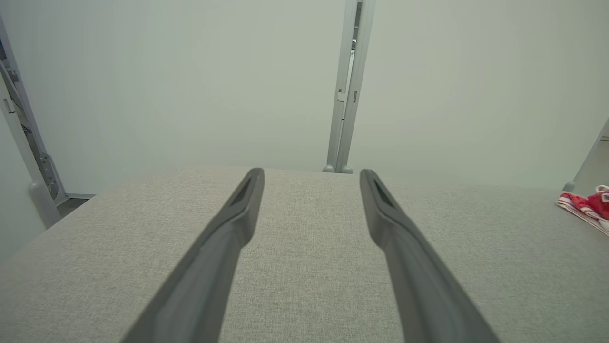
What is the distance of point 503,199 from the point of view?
0.448 m

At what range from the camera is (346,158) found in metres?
0.828

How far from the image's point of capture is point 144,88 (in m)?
0.713

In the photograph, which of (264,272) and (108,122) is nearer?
(264,272)

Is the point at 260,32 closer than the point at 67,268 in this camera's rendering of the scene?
No

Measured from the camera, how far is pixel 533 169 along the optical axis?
0.852 m

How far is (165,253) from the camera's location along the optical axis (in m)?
0.274

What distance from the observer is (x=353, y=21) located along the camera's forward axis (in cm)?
65.0

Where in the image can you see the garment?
(587, 206)

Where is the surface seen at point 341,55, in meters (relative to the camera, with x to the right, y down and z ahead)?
(0.112, -0.320, 0.687)

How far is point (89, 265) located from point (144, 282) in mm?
78

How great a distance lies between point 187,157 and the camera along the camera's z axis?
0.814 meters

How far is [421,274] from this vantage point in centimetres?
6.3

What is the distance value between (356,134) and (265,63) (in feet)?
1.204

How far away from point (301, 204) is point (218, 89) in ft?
1.716

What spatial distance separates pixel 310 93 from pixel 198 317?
726 millimetres

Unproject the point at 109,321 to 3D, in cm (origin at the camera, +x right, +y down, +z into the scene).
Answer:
(-17.8, 14.6, 20.2)

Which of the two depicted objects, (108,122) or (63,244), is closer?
(63,244)
